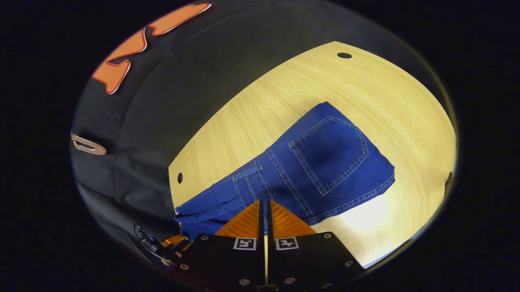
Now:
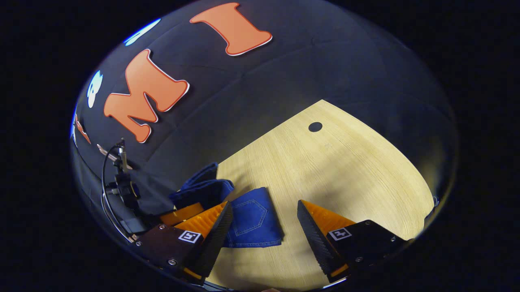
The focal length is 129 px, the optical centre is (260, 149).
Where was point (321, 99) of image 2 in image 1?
[335, 41]
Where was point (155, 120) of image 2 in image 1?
[142, 48]
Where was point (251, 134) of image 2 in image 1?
[269, 60]
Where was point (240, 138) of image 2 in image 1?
[257, 64]
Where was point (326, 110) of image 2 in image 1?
[345, 47]
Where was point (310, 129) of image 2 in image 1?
[340, 56]
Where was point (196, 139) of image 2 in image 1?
[196, 65]
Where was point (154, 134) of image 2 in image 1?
[132, 70]
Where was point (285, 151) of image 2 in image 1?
[325, 71]
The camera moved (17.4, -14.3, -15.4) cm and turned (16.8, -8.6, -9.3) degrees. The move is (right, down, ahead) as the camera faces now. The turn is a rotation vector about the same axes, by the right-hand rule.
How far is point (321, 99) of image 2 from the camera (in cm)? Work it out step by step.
Same point in image 1: (335, 41)
Lens distortion: too large to triangulate
Depth by eye ≈ 52.7 cm
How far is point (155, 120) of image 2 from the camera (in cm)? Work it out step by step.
Same point in image 1: (142, 48)
Lens distortion: too large to triangulate
Depth by eye ≈ 34.2 cm
